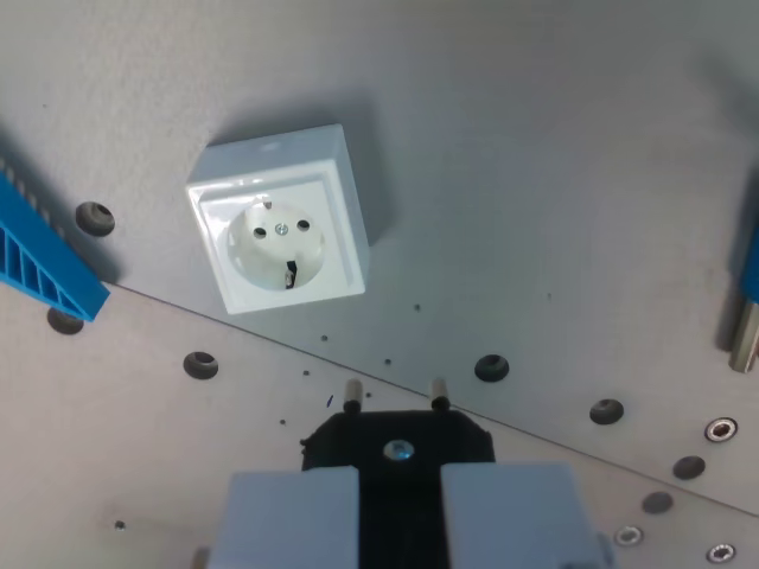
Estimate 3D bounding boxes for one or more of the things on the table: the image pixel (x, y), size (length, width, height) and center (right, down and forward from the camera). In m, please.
white power socket: [279, 217], [0.062, 0.061, 0.051], [-0.039, -0.030, 0.311] m

